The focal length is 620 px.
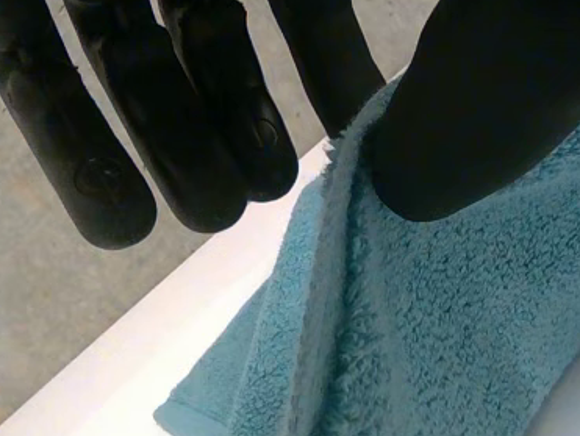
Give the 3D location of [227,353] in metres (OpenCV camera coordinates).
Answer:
(-0.037, 0.081, 0.361)

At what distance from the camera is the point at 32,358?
595 millimetres

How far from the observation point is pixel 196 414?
35.0 centimetres

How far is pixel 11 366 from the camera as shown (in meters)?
0.59

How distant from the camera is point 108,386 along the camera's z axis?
1.613 ft

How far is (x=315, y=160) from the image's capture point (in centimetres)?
64.1

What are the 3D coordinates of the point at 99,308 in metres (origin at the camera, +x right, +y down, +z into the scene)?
(-0.192, 0.092, 0.613)

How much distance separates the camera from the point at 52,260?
59.2cm

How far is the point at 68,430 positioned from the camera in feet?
1.53

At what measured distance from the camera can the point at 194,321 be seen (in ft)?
1.61

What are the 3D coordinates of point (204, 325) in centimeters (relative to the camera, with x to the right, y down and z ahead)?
(-6.7, 8.4, 47.1)

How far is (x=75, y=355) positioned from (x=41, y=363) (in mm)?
33

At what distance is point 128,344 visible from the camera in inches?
21.24
